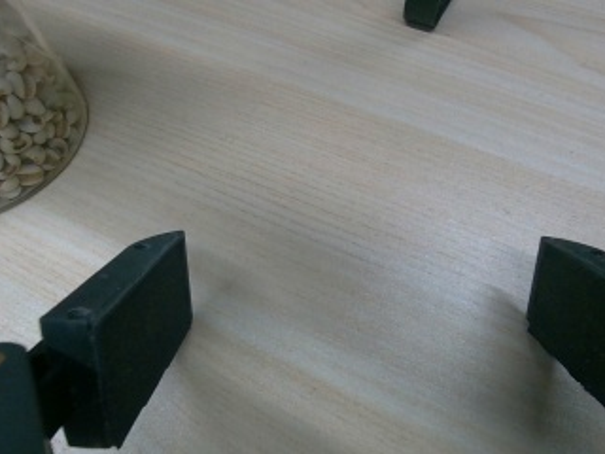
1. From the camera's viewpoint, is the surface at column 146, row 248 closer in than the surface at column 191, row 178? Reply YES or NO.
YES
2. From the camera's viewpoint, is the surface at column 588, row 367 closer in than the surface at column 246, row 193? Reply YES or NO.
YES
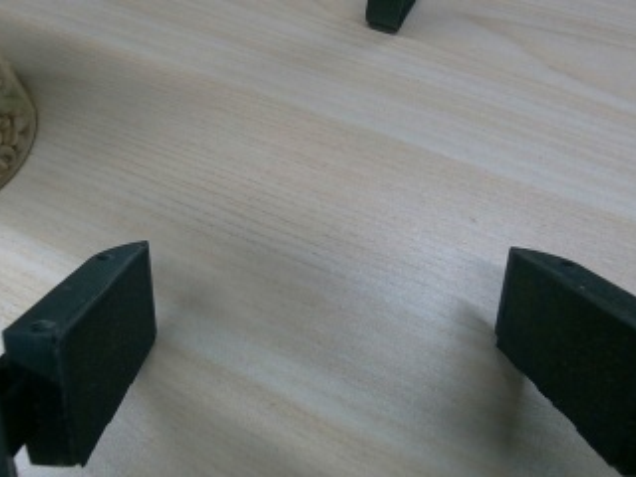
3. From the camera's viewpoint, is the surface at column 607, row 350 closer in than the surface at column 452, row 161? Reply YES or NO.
YES
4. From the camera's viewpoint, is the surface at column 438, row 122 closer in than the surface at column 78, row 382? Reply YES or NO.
NO
